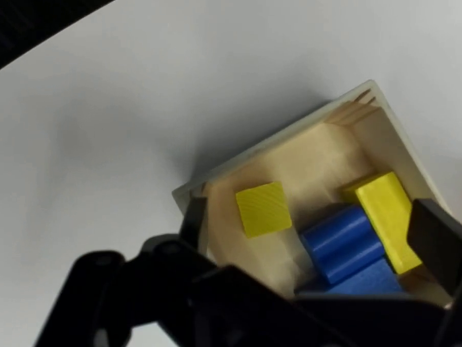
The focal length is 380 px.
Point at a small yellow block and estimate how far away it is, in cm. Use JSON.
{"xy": [264, 209], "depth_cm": 23.9}
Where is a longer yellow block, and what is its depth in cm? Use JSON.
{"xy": [387, 220], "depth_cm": 23.5}
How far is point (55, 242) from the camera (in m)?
0.269
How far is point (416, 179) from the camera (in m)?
0.217
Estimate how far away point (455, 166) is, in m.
0.276
